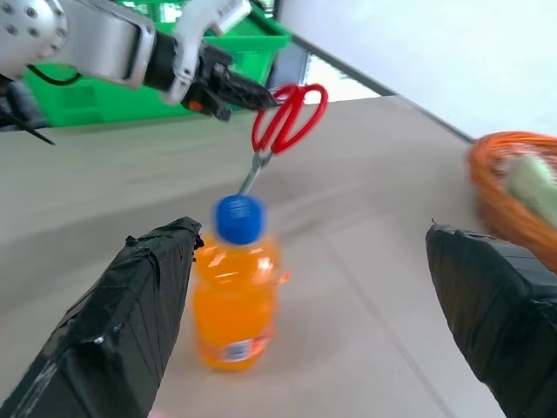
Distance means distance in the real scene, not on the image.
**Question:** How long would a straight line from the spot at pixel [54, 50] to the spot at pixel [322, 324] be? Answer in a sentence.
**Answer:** The segment joining the spot at pixel [54, 50] and the spot at pixel [322, 324] has a length of 31.6 centimetres.

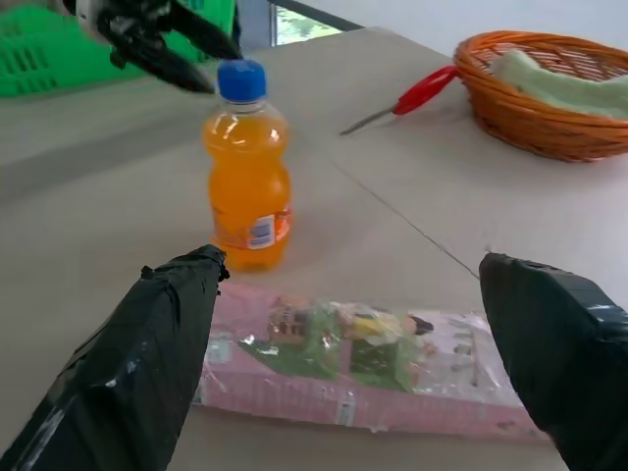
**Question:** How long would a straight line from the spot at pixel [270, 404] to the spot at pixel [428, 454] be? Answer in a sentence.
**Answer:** The segment joining the spot at pixel [270, 404] and the spot at pixel [428, 454] has a length of 9.8 centimetres.

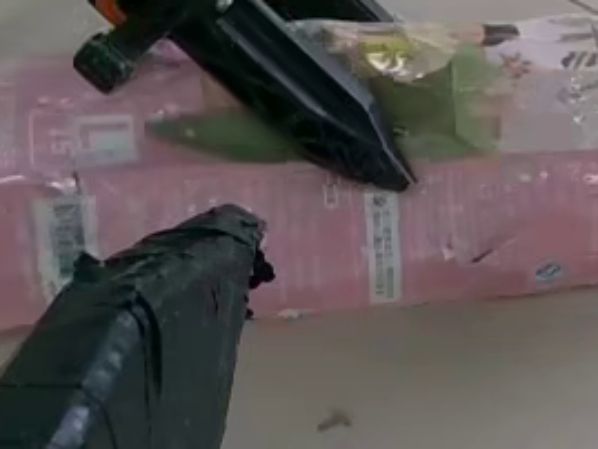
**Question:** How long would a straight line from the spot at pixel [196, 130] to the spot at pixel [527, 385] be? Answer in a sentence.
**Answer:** The segment joining the spot at pixel [196, 130] and the spot at pixel [527, 385] has a length of 11.0 centimetres.

